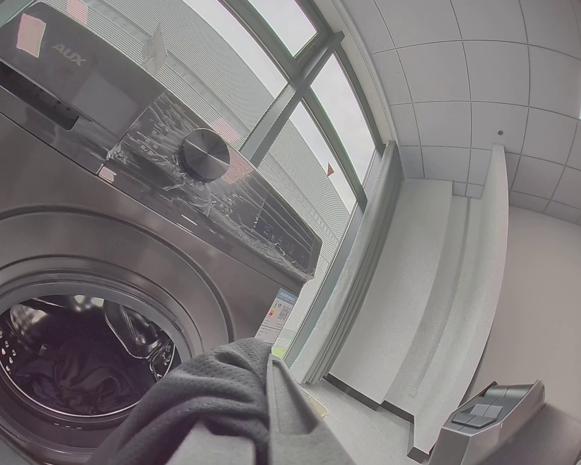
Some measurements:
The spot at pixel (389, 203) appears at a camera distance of two hundred forty-one centimetres.
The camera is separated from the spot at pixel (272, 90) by one hundred twenty-four centimetres.
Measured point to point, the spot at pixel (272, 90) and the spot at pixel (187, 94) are sixty-two centimetres apart.
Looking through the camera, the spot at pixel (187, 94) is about eighty-four centimetres away.
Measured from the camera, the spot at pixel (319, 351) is one hundred seventy-one centimetres away.
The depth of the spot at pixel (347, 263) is one hundred ninety-eight centimetres.
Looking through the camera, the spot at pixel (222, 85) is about ninety-seven centimetres away.
